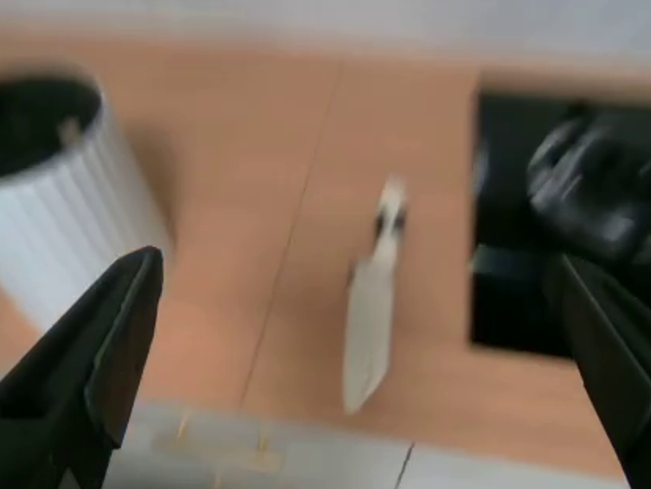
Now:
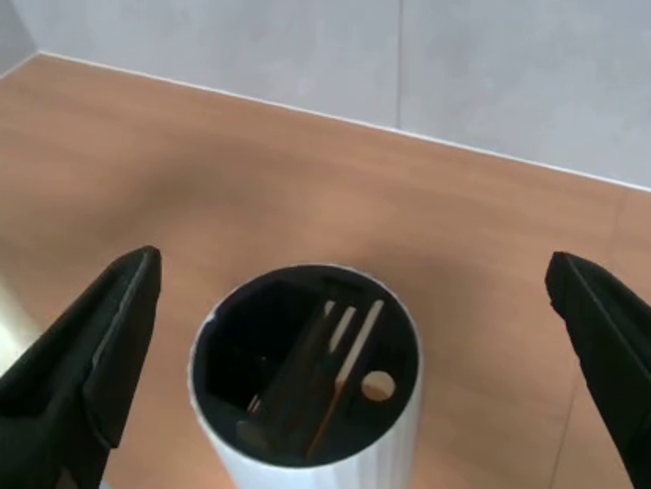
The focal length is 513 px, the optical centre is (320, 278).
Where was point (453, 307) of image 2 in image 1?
[201, 131]
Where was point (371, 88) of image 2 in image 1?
out of view
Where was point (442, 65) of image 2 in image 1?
out of view
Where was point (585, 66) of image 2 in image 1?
out of view
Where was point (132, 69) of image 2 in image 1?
out of view
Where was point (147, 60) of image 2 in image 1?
out of view
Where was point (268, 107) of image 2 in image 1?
out of view
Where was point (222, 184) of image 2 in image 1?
out of view
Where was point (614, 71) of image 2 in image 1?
out of view
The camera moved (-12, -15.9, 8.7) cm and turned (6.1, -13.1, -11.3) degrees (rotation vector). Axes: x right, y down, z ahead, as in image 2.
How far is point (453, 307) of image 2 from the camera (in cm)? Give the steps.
In image 1: (201, 131)
Lens distortion: small
With the camera's turn undone = (201, 131) rotated by (-6.1, 13.1, 11.3) degrees = (345, 183)
Disparity in y = 183 − 307 = -124 px
Pixels from centre = 183 − 278 = -95 px
Depth = (focal length × move down − pixels from centre × move ahead) ÷ disparity = (513 × (-15.9) − (-95) × 8.7) ÷ (-124) = (-8156.7 − (-826.5)) ÷ (-124) = -7330.2 ÷ (-124) = 59.1 cm
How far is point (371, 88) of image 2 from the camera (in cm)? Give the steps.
In image 1: out of view, so can't triangulate
Depth by eye ≈ 72.3 cm
